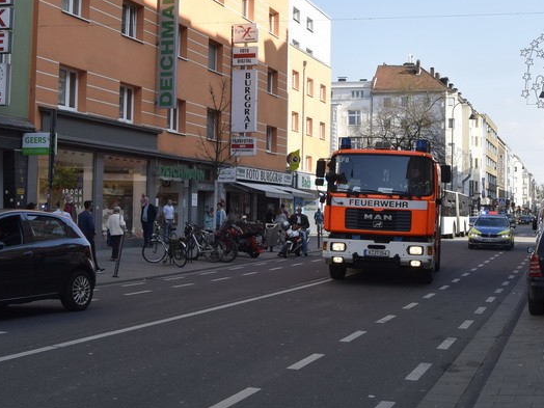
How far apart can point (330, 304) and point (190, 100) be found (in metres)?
21.2

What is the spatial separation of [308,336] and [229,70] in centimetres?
2817

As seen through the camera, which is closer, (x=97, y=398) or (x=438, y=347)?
(x=97, y=398)

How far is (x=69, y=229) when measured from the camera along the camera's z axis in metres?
13.8

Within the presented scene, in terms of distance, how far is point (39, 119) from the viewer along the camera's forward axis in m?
25.0

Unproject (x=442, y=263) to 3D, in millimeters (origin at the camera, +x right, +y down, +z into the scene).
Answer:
(5523, 1910, 27238)

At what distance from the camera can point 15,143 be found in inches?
937

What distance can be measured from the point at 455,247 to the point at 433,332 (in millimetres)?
28958

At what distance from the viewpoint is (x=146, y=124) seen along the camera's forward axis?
102 feet

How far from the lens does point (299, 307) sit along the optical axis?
46.2 feet

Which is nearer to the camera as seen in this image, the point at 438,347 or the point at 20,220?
the point at 438,347

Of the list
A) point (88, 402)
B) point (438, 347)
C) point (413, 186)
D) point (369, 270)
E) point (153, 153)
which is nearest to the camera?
point (88, 402)

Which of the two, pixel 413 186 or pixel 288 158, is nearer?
pixel 413 186

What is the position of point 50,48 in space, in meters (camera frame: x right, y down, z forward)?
(-6.64, -4.69, 25.69)

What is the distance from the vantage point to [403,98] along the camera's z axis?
68.4 metres

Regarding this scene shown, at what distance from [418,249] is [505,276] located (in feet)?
15.5

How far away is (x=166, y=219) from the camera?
2898 cm

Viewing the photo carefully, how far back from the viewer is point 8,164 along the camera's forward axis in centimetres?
2388

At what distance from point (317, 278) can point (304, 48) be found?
32.0 metres

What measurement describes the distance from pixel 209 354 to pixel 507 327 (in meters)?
4.82

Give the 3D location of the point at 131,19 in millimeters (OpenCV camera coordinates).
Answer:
(-5095, -6716, 30844)

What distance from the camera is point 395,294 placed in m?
16.8

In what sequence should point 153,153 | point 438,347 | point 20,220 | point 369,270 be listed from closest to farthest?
point 438,347, point 20,220, point 369,270, point 153,153
